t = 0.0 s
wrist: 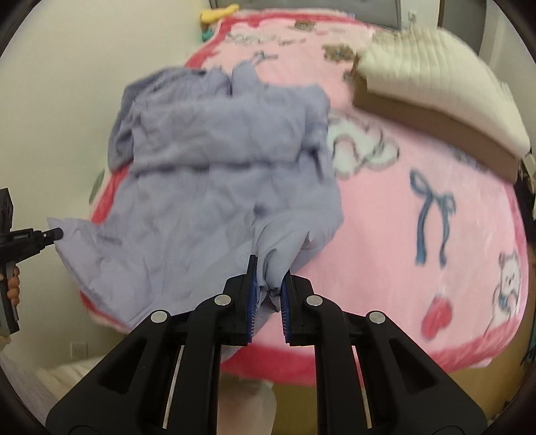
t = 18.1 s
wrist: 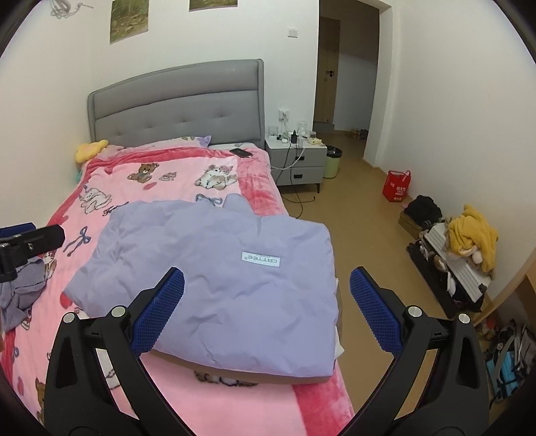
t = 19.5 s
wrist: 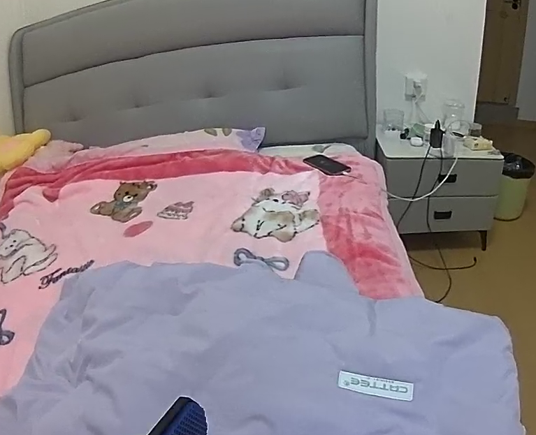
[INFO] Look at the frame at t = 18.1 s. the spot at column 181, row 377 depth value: 32 cm
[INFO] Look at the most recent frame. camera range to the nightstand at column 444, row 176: 149 cm
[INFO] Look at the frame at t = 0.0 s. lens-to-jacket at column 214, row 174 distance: 37 cm
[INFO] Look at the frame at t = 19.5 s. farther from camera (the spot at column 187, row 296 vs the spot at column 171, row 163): the spot at column 171, row 163
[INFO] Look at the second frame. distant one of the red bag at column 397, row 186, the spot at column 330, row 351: the red bag at column 397, row 186
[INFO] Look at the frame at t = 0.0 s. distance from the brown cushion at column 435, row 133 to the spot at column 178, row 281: 64 cm
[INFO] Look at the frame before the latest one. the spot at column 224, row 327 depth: 23 cm
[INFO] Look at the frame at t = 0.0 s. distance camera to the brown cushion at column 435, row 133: 36 cm
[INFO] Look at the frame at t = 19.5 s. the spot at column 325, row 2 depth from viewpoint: 149 cm
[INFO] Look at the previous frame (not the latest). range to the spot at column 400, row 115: 174 cm
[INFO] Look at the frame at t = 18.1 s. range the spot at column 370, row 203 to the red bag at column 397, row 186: 34 cm
